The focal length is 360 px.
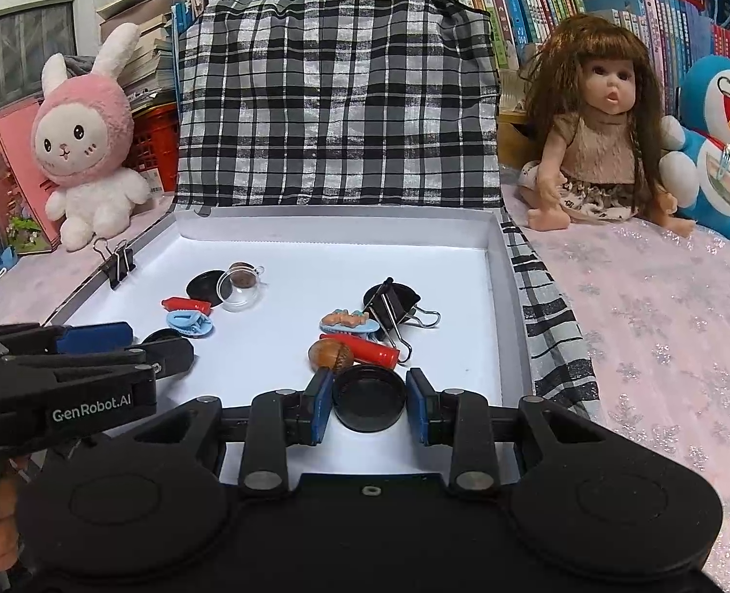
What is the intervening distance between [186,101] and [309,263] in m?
0.30

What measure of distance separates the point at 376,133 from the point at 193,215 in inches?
8.33

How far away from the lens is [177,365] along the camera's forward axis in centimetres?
17.5

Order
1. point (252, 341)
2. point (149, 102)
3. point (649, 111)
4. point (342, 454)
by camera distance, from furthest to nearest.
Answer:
1. point (149, 102)
2. point (649, 111)
3. point (252, 341)
4. point (342, 454)

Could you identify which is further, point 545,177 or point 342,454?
point 545,177

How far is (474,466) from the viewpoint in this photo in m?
0.06

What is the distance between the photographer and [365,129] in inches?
14.45

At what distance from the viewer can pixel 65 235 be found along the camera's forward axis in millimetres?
362

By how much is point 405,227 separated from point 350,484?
24.1cm

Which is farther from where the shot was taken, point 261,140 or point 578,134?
point 261,140

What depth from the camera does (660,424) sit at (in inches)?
5.37

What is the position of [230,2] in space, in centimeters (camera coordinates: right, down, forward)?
(-17.4, -37.4, 32.2)

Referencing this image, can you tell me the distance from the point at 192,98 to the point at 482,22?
0.35 meters

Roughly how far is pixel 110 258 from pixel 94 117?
0.22 metres

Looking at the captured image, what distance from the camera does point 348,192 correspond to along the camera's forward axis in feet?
1.25

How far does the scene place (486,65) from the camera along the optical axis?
0.31m

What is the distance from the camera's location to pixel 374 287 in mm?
233

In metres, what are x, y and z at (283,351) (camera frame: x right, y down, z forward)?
(-0.047, 0.032, 0.204)

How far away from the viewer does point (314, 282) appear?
10.09 inches

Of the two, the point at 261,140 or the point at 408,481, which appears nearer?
the point at 408,481

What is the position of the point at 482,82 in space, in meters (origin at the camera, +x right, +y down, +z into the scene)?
(0.127, -0.231, 0.328)

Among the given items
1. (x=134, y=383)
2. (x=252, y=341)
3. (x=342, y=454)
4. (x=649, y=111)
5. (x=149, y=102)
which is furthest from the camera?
(x=149, y=102)

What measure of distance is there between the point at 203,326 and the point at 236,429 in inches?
5.78
